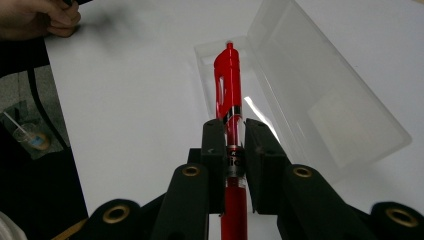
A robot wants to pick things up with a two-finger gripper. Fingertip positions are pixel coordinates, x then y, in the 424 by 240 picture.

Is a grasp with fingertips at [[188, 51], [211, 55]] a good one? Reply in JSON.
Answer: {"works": true}

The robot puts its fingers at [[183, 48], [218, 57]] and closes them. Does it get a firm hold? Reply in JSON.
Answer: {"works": true}

